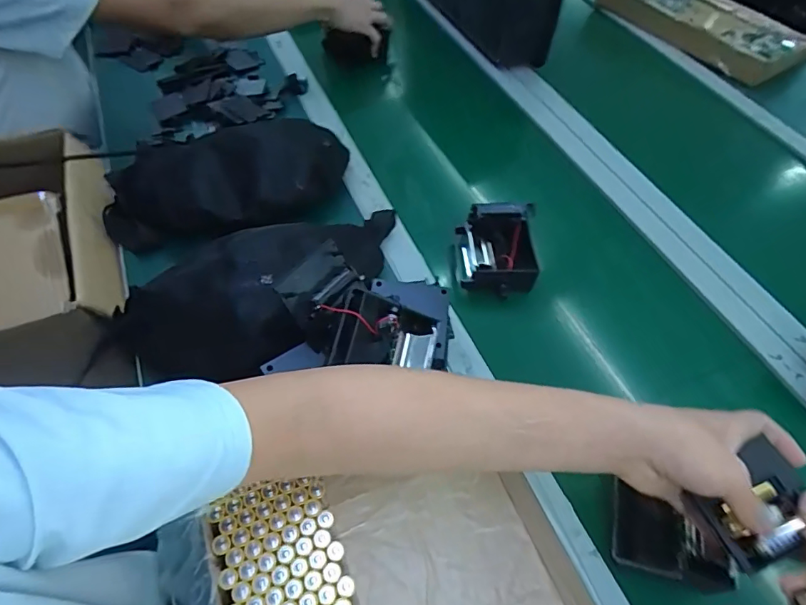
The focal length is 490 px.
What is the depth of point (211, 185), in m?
0.558
